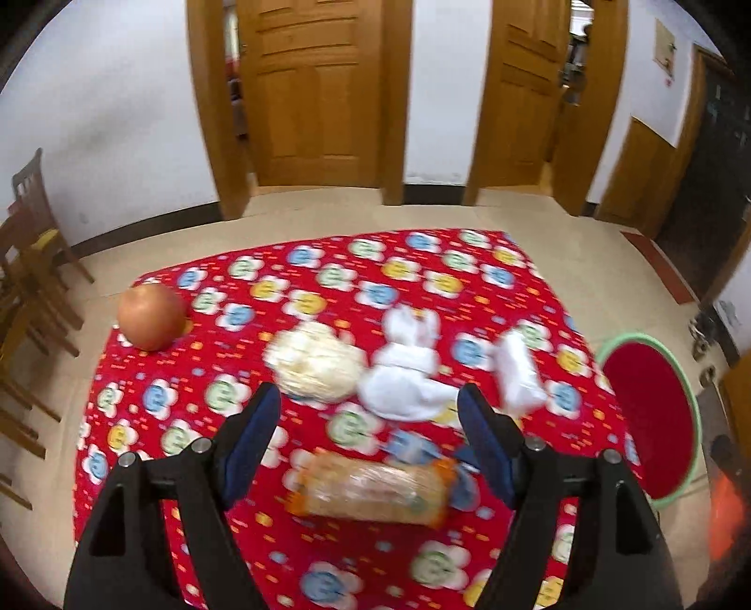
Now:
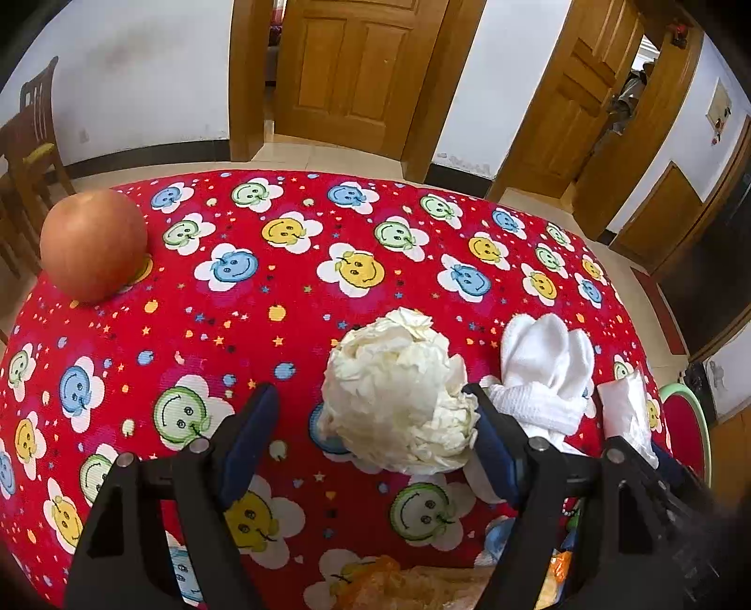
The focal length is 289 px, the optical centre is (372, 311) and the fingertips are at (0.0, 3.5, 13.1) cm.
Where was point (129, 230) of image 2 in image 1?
[173, 305]
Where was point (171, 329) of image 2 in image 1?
[209, 355]
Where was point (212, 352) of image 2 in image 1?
[234, 361]
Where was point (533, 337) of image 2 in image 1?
[394, 319]
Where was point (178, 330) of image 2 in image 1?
[213, 354]
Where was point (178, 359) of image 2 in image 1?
[216, 369]
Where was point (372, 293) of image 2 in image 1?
[315, 316]
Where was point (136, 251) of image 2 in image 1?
[179, 316]
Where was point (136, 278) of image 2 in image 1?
[182, 331]
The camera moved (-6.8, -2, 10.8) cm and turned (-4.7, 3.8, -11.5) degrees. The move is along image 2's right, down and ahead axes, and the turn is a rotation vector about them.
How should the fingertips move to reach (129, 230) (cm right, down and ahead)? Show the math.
Same point in image 1: (173, 305)
Lens distortion: too large to triangulate
Estimated depth ≈ 11.6 cm
Right of the camera ≈ -13.8 cm
Down from the camera ≈ -4.6 cm
Offset = (right, down, depth) - fingertips = (-13.8, -4.6, 11.6) - (0.0, 3.5, 13.1) = (-13.8, -8.1, -1.5) cm
Would closing now pinch that exact spot? no
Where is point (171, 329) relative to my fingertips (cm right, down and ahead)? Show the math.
Same point in image 1: (209, 355)
Lens distortion: significant, but it mostly cancels in the depth
Corrected for the turn = (209, 355) rotated by (4.7, -3.8, 11.5) degrees = (180, 296)
Shift in y = 296 - 329 = -33 px
Pixels from centre = 296 - 311 = -15 px
Depth = (focal length * move down - pixels from centre * move ahead) / shift = (289 * (-2) - (-15) * 10.8) / (-33) = (-578 - (-162)) / (-33) = -416 / (-33) = 12.6 cm
Right of the camera ≈ -10.6 cm
Down from the camera ≈ 1.0 cm
Offset = (right, down, depth) - fingertips = (-10.6, 1.0, 12.6) - (0.0, 3.5, 13.1) = (-10.6, -2.5, -0.5) cm
Would closing now pinch that exact spot? no
